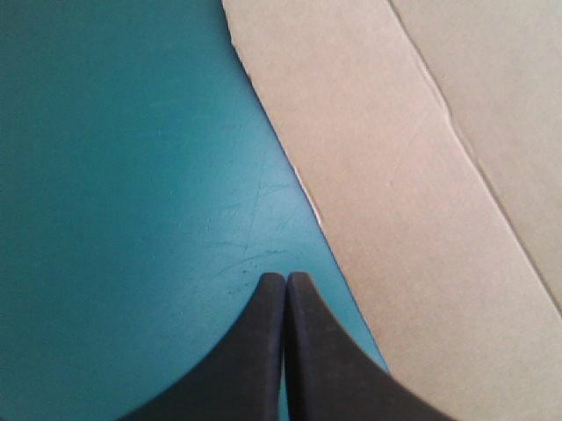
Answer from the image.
- the spot at <31, 366> camera range: 10.4 in
- distance camera to the spot at <360, 293>: 10.5 in
- the spot at <140, 226> depth: 10.8 in
- the spot at <140, 226> to the spot at <351, 314> dist: 5.6 in
- distance from camera to the spot at <133, 232>: 10.8 in
- true distance the spot at <31, 366> to the spot at <133, 232>: 3.9 in
